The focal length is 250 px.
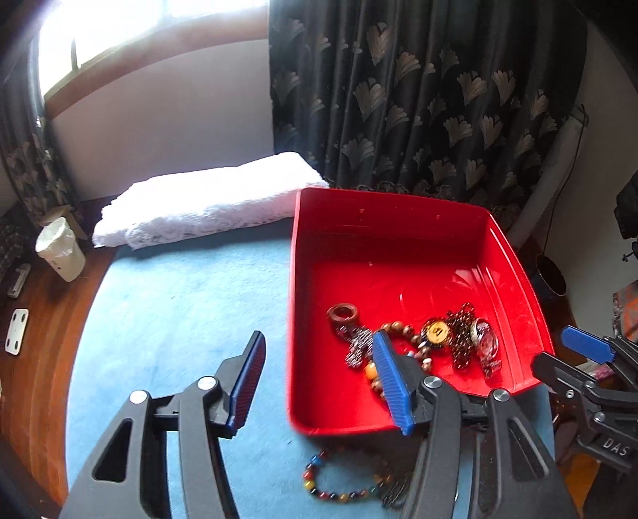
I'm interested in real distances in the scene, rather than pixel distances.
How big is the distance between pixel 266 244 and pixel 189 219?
102 mm

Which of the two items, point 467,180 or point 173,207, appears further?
point 467,180

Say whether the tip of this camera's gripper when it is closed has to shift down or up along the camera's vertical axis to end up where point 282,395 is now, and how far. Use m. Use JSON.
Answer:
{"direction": "down", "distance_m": 0.069}

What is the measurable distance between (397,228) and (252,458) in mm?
292

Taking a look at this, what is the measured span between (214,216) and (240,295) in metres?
0.103

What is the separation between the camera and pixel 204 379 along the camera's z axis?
7.4 cm

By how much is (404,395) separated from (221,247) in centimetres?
26.4

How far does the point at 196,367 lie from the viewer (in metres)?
0.190

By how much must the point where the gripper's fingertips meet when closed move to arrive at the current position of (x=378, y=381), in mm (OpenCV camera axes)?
(50, 57, 57)

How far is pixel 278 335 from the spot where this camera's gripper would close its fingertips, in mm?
98

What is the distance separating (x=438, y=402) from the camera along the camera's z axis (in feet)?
0.200

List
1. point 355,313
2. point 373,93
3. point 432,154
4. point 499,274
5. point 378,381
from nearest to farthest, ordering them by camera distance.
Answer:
point 378,381 < point 355,313 < point 499,274 < point 373,93 < point 432,154

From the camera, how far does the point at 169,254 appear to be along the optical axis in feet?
0.872

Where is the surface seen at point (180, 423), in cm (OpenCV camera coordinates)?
(-4.0, 4.4, 5.3)

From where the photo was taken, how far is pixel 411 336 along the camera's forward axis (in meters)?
0.217

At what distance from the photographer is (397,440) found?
0.533 feet

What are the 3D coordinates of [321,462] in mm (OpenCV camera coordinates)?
(2, 150, 151)

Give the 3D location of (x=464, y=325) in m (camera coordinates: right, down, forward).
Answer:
(0.152, 0.057, 0.218)

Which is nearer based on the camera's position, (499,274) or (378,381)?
(378,381)

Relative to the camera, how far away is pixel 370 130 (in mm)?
682

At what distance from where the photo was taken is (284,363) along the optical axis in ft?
0.663

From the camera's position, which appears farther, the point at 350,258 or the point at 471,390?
the point at 350,258

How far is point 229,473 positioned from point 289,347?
0.127 m

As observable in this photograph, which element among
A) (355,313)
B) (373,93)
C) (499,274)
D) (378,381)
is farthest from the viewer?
(373,93)

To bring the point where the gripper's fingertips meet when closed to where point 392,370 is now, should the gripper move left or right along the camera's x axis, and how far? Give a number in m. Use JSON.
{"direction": "right", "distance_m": 0.027}

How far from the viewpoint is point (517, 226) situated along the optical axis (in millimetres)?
838
